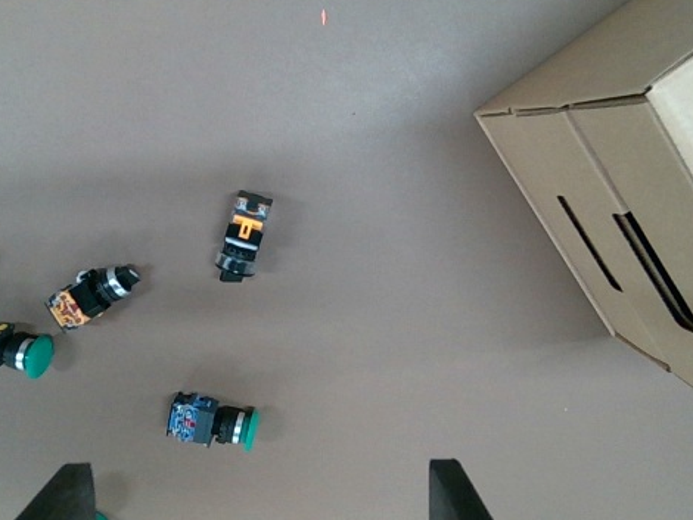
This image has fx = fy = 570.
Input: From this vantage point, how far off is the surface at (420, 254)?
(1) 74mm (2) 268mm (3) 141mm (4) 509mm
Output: 4
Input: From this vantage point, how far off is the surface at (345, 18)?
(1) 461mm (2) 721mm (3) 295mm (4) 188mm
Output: 1
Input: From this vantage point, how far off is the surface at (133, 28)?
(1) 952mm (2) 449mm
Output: 2
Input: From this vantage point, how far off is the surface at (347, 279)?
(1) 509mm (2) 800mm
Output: 1
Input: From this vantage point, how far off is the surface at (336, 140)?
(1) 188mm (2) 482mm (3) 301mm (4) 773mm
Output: 2
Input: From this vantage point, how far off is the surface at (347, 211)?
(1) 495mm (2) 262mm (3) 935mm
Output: 1
